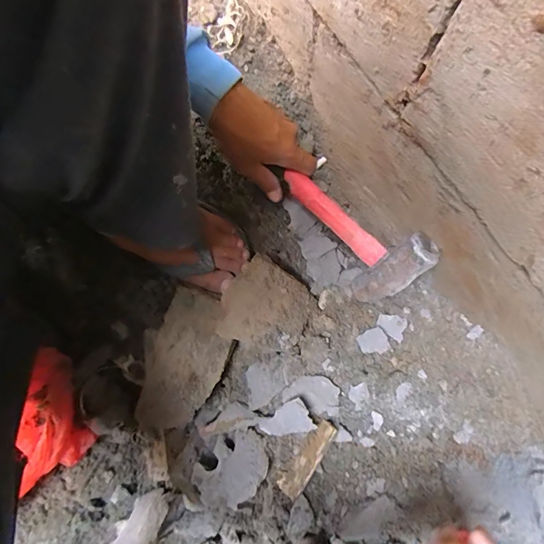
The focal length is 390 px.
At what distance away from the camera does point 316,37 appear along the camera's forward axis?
16.77 inches

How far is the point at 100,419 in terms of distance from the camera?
0.562 m

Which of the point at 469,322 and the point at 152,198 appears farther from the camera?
the point at 469,322

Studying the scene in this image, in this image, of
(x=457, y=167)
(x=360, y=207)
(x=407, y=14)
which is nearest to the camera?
(x=407, y=14)

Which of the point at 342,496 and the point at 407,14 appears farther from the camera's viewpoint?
the point at 342,496

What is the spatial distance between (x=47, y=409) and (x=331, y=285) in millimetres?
407

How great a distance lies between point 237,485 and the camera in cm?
44.1

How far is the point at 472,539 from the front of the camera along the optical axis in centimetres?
32.5

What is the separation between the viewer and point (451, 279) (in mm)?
455

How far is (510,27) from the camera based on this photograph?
232 millimetres

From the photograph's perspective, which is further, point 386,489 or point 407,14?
point 386,489

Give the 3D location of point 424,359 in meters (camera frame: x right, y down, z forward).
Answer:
(0.182, 0.104, 0.466)

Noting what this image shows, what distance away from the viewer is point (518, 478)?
0.436m

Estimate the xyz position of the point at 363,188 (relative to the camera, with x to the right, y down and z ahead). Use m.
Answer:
(0.120, -0.109, 0.513)

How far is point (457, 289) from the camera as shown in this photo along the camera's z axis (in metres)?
0.453

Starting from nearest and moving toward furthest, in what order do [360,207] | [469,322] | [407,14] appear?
[407,14] → [469,322] → [360,207]

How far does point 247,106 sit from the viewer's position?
40.6 centimetres

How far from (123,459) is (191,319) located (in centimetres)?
27.0

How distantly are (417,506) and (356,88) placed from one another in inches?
19.13

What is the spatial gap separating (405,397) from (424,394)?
0.072 ft

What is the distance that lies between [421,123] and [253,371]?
344 mm

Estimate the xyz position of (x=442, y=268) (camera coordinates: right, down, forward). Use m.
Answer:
(0.199, -0.004, 0.458)

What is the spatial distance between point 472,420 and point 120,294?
0.477 metres
